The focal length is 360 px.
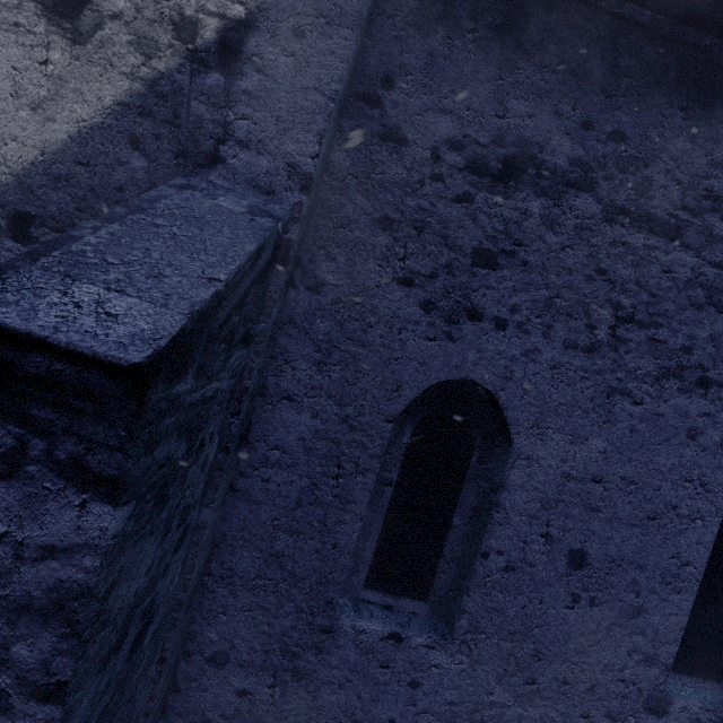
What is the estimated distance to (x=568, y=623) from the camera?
302 cm

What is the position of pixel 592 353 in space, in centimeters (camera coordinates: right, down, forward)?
(186, -7, 291)

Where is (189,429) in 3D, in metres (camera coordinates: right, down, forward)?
(-0.84, 0.33, 1.76)

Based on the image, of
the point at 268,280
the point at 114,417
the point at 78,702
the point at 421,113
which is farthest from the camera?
the point at 421,113

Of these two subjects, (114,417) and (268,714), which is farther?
(268,714)

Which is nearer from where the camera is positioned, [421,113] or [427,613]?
[421,113]

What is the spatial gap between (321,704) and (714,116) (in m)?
5.68

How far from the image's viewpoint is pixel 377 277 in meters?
2.80

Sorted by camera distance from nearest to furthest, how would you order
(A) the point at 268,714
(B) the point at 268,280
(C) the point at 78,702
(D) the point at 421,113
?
1. (C) the point at 78,702
2. (B) the point at 268,280
3. (D) the point at 421,113
4. (A) the point at 268,714

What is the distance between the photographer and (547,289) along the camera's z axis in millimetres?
2869

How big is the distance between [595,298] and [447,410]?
148 centimetres

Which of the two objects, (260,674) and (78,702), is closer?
(78,702)

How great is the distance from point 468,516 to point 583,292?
6.88ft

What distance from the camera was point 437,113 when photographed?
276 centimetres

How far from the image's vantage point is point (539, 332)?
2.88 m

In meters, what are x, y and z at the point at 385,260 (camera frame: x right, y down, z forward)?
(0.19, -0.78, 2.79)

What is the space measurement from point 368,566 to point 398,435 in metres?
1.17

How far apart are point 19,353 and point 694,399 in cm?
425

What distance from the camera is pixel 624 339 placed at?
292 cm

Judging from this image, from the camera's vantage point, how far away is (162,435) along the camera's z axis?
147 cm

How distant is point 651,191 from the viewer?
287 centimetres

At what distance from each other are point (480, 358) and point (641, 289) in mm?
1416

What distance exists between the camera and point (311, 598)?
290 cm
